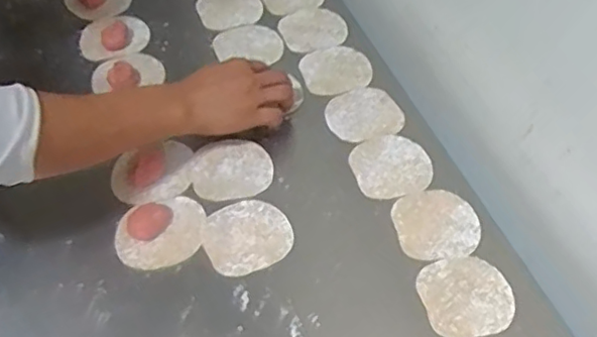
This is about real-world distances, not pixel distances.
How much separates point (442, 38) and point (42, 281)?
1.582 ft

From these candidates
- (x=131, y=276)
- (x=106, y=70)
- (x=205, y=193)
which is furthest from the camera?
(x=106, y=70)

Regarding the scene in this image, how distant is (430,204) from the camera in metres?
0.630

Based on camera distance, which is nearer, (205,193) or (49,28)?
(205,193)

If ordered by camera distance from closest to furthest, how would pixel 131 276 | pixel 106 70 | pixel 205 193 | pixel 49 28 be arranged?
pixel 131 276, pixel 205 193, pixel 106 70, pixel 49 28

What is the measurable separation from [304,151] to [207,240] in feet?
0.475

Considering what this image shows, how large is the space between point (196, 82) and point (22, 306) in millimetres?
260

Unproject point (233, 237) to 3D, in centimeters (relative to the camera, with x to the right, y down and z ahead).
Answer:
(-6.3, 6.7, 60.7)

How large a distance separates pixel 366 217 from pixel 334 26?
11.28 inches

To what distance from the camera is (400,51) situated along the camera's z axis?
2.433 ft

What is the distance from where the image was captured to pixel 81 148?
0.572 meters

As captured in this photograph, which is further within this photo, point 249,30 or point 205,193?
point 249,30

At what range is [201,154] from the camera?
665mm

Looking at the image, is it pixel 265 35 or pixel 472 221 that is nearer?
pixel 472 221

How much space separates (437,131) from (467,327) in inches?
9.98

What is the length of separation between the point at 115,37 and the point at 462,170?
446mm

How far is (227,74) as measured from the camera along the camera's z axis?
2.090 ft

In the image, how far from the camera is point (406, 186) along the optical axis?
2.111ft

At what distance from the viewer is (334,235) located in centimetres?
61.1

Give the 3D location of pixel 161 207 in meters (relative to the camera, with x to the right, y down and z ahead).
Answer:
(-0.134, 0.038, 0.619)

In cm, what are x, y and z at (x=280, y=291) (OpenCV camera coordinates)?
(-1.6, 11.3, 57.2)

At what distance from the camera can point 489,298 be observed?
564 mm

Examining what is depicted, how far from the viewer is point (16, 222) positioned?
683mm
